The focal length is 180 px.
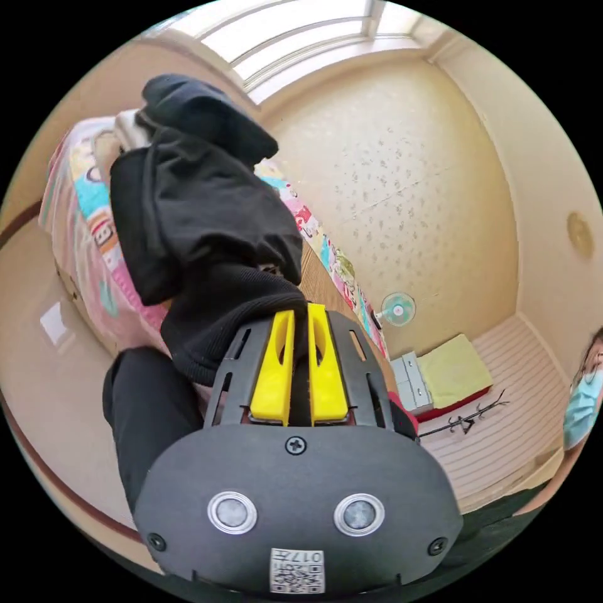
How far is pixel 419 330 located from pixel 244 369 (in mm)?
2877

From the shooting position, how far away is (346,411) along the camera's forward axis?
62mm

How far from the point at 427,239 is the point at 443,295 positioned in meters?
0.847

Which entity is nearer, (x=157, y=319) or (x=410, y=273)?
(x=157, y=319)

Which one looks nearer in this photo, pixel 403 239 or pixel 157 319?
pixel 157 319

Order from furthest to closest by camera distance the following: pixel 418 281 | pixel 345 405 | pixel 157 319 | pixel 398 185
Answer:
1. pixel 418 281
2. pixel 398 185
3. pixel 157 319
4. pixel 345 405

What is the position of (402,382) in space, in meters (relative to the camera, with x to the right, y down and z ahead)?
(1.463, 1.113, 2.262)

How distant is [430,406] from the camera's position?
1826 mm

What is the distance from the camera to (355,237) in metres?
1.795

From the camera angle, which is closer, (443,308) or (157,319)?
(157,319)

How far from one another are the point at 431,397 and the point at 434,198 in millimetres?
2485

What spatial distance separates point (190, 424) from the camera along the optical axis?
208 millimetres

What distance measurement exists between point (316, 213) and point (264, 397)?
6.415 ft

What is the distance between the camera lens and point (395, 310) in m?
1.865

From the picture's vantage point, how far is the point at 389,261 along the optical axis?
73.73 inches

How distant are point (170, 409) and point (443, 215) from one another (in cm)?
247.7

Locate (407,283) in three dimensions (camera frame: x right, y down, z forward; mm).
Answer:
(1287, -302, 1978)

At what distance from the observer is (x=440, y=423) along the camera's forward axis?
1766mm

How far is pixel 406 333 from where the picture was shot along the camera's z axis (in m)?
2.394

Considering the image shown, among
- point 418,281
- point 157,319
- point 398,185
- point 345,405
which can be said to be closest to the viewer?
point 345,405

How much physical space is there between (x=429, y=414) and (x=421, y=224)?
2.524 metres

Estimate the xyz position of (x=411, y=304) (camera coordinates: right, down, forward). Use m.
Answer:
(1.205, -0.033, 1.782)

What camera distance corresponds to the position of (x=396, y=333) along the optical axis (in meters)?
2.413
